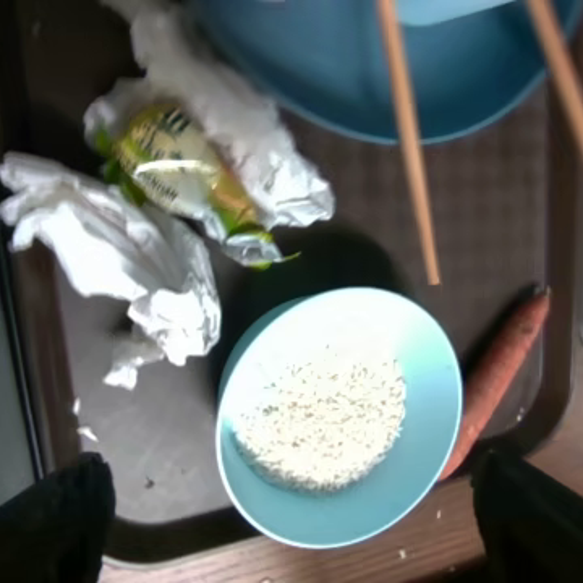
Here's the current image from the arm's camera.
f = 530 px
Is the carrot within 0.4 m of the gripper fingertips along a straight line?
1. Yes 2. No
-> 1
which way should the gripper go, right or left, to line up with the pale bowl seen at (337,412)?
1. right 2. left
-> 1
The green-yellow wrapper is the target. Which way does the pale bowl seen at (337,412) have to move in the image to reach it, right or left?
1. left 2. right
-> 1
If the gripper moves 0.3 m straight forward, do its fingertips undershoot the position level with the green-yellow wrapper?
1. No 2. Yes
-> 1
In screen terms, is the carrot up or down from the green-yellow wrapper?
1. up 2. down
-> 2
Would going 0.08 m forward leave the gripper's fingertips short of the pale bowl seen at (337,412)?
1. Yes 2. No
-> 1
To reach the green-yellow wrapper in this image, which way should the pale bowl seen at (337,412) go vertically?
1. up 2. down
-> 1
